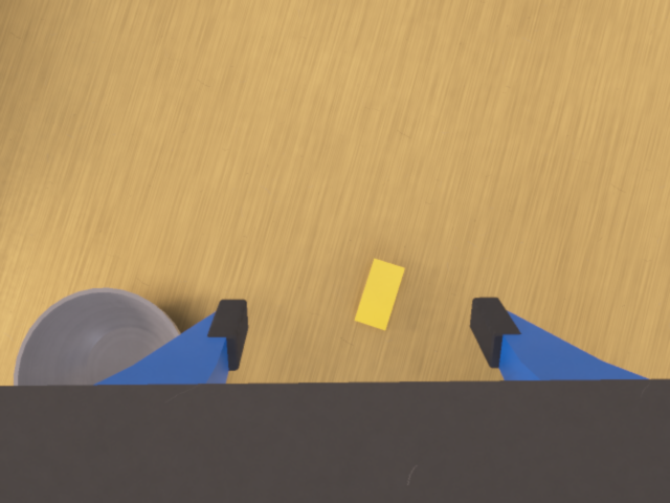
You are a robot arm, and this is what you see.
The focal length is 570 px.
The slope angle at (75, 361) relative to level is 41°.
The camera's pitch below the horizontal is 83°.
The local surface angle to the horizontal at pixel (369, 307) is 0°.
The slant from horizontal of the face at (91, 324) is 49°.
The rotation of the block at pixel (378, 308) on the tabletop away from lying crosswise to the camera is 72°.
